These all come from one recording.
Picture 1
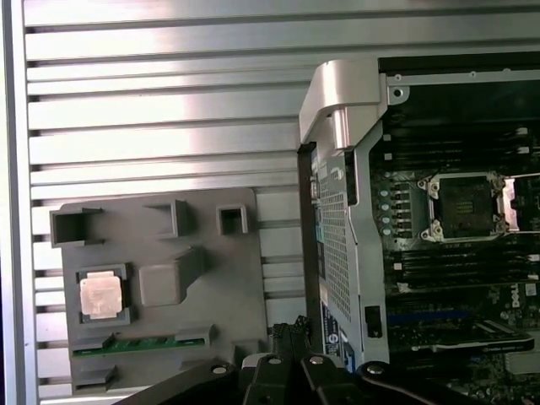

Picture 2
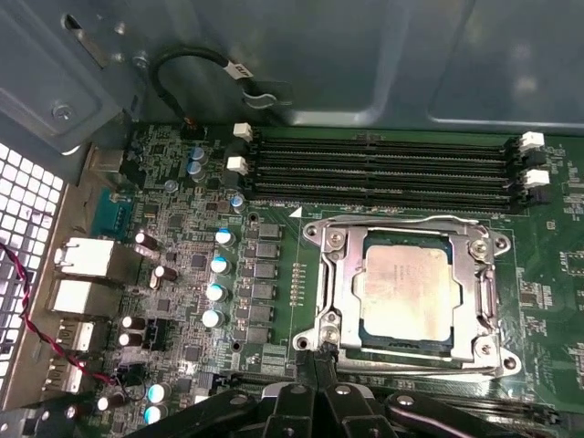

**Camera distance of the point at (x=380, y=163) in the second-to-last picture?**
~0.36 m

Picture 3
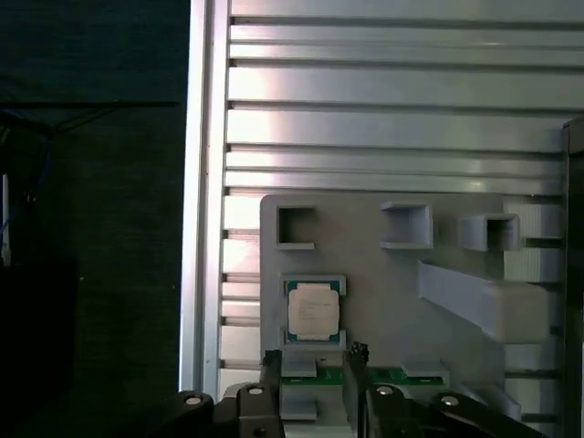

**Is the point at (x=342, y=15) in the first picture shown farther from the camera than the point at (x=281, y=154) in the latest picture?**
yes

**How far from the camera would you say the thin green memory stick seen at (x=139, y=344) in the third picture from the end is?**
~0.35 m

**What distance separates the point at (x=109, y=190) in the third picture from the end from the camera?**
~0.38 m

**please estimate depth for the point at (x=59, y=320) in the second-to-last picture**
~0.17 m

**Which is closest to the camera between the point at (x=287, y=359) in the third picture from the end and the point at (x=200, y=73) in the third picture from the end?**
the point at (x=287, y=359) in the third picture from the end

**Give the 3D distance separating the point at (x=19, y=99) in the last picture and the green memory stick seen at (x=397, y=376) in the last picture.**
~1.45 m

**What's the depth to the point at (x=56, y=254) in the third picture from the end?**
~0.37 m

